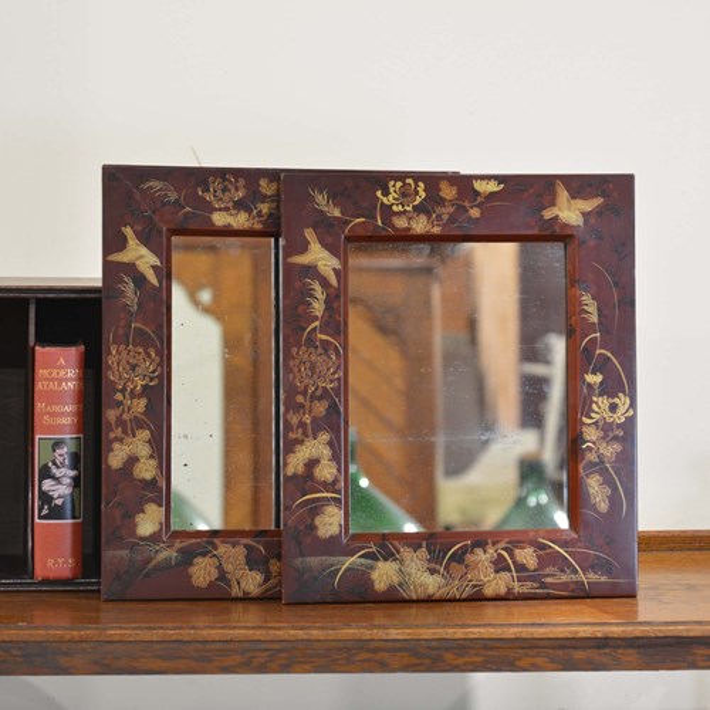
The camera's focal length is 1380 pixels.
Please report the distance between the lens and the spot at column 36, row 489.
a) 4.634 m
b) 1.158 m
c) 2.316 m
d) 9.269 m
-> b) 1.158 m
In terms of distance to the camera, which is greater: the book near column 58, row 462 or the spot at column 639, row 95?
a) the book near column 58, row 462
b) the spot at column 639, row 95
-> b) the spot at column 639, row 95
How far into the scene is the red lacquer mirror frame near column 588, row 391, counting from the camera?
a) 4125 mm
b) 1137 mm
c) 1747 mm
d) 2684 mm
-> b) 1137 mm
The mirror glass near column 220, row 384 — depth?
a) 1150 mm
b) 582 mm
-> a) 1150 mm
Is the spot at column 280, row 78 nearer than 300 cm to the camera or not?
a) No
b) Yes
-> b) Yes
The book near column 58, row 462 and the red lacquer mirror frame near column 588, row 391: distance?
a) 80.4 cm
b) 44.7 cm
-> b) 44.7 cm
